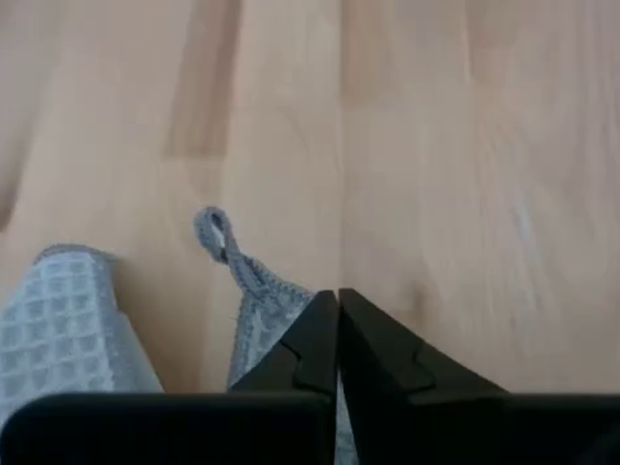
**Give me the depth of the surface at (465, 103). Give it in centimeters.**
Roughly 15.7 centimeters.

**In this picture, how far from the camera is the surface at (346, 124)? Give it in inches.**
6.4 inches from the camera.

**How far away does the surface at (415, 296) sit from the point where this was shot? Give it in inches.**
I'd estimate 5.5 inches.

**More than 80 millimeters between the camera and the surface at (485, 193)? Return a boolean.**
true

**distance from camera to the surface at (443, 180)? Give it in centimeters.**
It's roughly 15.0 centimeters from the lens.

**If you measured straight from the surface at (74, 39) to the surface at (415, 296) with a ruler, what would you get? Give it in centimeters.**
The distance is about 19.6 centimeters.

